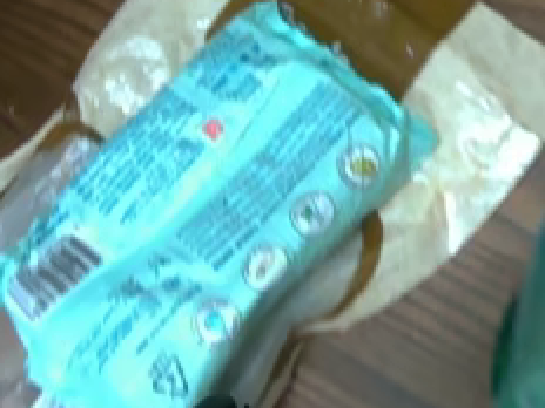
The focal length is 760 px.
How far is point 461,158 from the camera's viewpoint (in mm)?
228

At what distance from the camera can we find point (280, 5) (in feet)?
0.83

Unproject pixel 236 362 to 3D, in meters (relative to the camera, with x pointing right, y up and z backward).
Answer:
(-0.009, -0.042, -0.213)

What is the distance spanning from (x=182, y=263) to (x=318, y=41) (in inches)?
3.40

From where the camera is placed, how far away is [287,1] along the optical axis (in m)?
0.25

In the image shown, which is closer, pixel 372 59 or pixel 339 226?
pixel 339 226

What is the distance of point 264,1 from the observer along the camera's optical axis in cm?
25.4

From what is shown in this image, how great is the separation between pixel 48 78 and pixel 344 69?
124 millimetres

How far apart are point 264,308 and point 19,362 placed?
76 millimetres

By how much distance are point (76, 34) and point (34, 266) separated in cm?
11.0

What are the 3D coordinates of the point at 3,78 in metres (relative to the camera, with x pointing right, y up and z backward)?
(-0.099, 0.048, -0.310)

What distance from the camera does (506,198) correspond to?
0.23m

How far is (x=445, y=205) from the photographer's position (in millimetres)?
230

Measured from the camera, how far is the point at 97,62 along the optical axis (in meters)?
0.26

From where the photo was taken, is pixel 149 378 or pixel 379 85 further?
pixel 379 85

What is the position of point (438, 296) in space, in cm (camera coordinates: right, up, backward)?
(5.1, -2.9, -23.3)

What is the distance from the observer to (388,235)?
0.751 ft

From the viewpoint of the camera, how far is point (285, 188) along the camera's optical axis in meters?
0.22

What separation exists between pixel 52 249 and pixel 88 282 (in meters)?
0.01

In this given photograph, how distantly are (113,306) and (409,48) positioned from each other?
114 millimetres

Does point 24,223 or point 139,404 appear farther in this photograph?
point 24,223
